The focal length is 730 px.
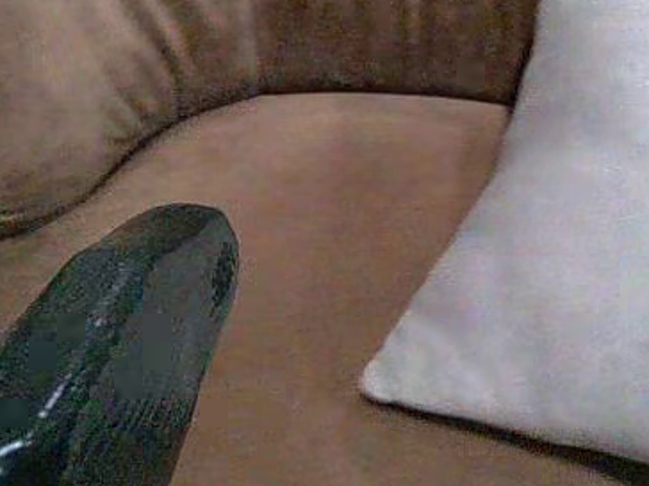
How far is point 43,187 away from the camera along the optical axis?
0.527 metres

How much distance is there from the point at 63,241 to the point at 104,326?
50.2 centimetres

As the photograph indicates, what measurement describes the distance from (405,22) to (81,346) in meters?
0.620

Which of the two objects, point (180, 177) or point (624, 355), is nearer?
point (624, 355)

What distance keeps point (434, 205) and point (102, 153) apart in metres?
0.258

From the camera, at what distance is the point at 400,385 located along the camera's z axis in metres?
0.403

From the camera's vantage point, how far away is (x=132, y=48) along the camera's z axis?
1.831 ft

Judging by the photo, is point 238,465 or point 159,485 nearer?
point 159,485

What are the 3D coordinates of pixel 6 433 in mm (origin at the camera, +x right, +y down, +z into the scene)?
(-24, 15, 61)

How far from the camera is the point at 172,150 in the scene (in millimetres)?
619

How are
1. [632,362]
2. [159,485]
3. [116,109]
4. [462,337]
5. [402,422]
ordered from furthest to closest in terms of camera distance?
[116,109], [402,422], [462,337], [632,362], [159,485]

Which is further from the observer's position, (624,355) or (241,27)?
(241,27)

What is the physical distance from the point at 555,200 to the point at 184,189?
30.6 centimetres

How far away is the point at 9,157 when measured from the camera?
490mm

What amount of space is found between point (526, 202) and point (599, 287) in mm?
67

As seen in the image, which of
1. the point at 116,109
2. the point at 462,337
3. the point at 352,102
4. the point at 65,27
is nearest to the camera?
the point at 462,337

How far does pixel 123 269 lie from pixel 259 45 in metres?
0.594

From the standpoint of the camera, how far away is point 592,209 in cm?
37.0

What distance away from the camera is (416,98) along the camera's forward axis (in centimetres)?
70.0

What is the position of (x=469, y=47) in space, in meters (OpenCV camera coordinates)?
(0.136, -0.185, 0.662)

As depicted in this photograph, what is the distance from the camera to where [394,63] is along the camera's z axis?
676mm

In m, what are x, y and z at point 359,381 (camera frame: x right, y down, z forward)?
(0.022, 0.084, 0.455)

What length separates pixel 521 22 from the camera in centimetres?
64.0
